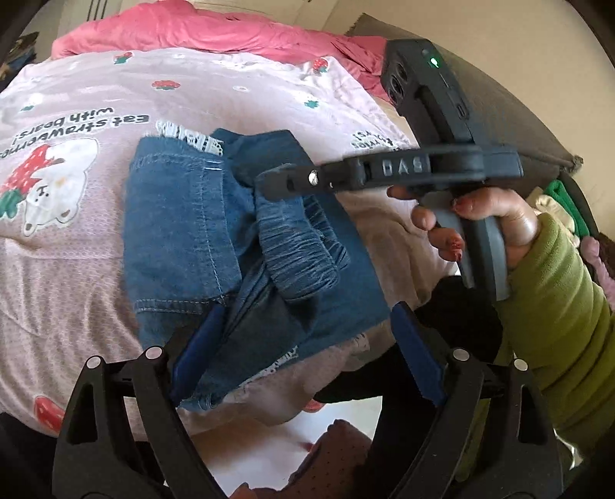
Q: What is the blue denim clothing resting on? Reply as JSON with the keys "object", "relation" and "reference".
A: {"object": "blue denim clothing", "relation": "on", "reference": "bed"}
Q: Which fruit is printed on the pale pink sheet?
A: Strawberries
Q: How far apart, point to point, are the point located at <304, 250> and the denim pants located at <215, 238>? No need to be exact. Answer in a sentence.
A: From the point located at <304, 250> to the denim pants located at <215, 238> it is 0.05 m.
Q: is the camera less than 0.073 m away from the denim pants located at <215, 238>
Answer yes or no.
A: No
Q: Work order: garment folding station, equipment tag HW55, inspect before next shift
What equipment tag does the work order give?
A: The work order gives the equipment tag HW55.
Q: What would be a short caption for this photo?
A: Handling denim clothing on a bed
